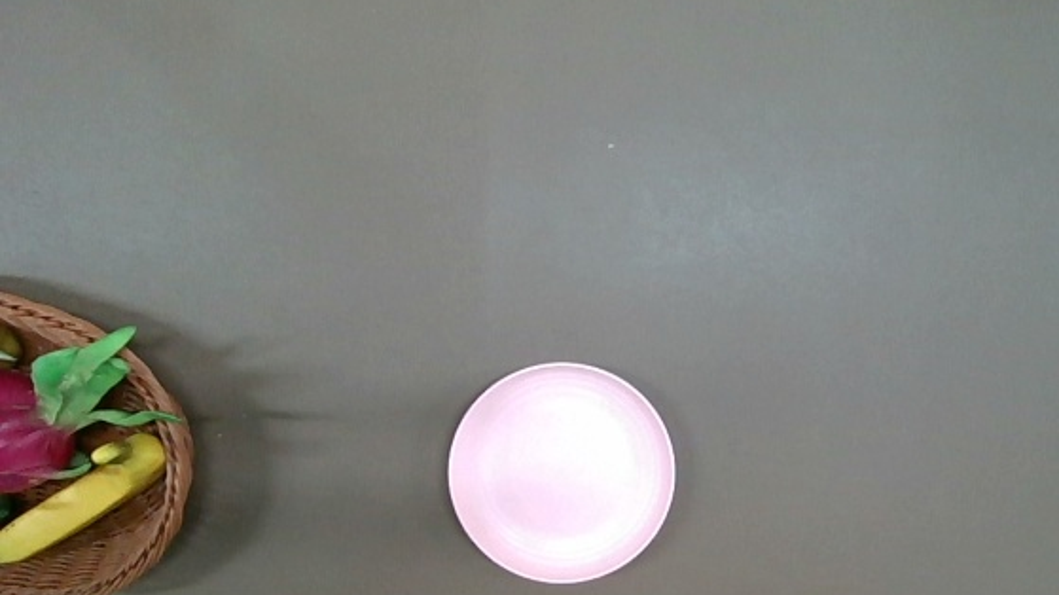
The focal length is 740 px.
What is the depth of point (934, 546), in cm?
68.2
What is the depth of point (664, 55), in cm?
61.2
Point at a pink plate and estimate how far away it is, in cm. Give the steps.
Location: (561, 451)
Edge pixels: (449, 473), (673, 473)
Size in the image = 673 - 449 = 224 px
Actual size ≈ 19.5 cm
Distance = focal length * actual size / size in the image = 740 * 19.5 / 224 = 64.4 cm
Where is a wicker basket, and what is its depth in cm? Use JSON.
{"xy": [107, 556], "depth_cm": 61.8}
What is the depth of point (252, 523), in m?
0.656
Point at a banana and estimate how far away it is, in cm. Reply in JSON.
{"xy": [127, 465], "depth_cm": 56.8}
